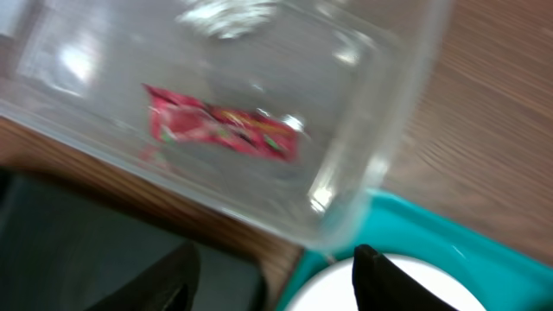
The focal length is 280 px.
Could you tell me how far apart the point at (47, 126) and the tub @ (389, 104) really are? 32.0 cm
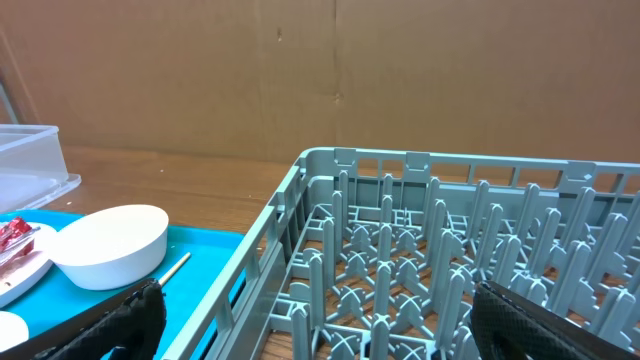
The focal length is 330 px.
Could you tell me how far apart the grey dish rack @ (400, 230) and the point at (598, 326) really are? 19.3 cm
